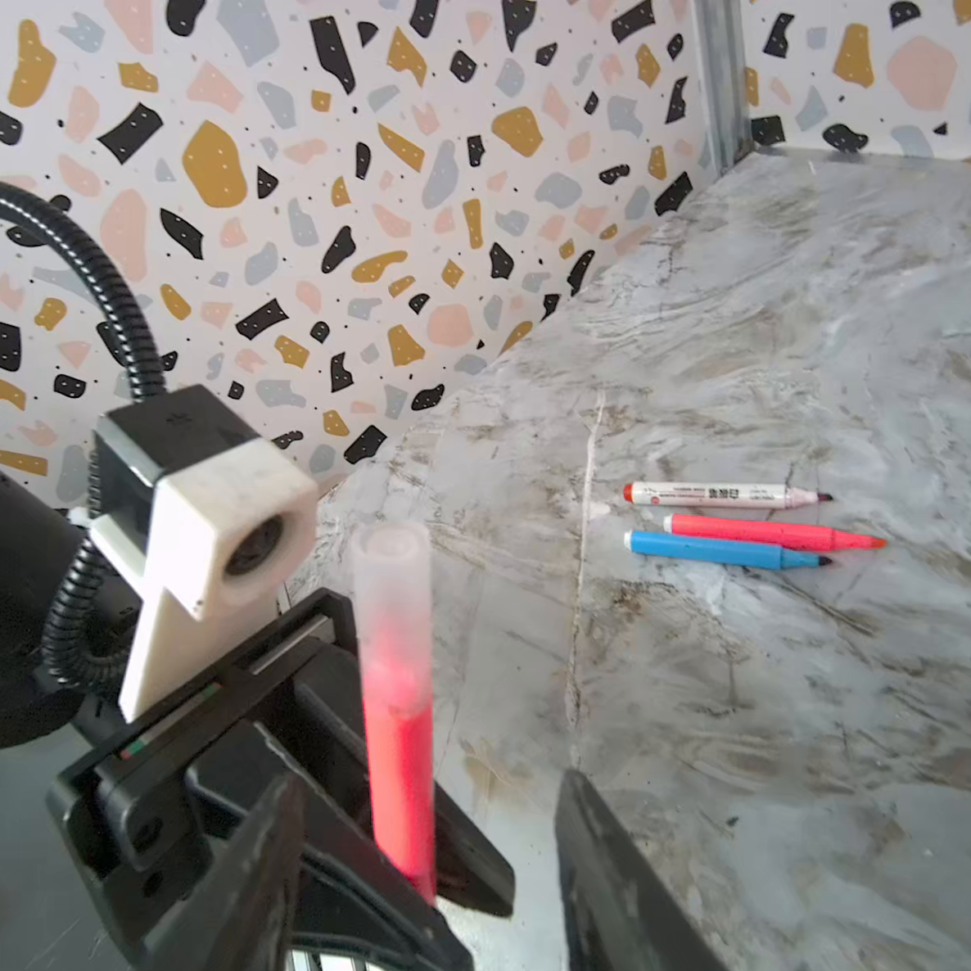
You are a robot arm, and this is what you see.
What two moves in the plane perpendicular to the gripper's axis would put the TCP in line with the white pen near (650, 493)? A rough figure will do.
The in-plane displacement from the gripper axis to the white pen near (650, 493) amounts to 7in to the right and 4in down.
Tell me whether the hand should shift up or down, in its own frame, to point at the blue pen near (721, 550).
To aim directly at the blue pen near (721, 550), the end effector must shift, in its own frame, down.
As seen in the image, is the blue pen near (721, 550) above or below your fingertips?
In the image, the blue pen near (721, 550) is above the fingertips.
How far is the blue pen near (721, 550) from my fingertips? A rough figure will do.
The fingertips are 13in from the blue pen near (721, 550).
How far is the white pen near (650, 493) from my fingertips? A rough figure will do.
The fingertips are 14in from the white pen near (650, 493).
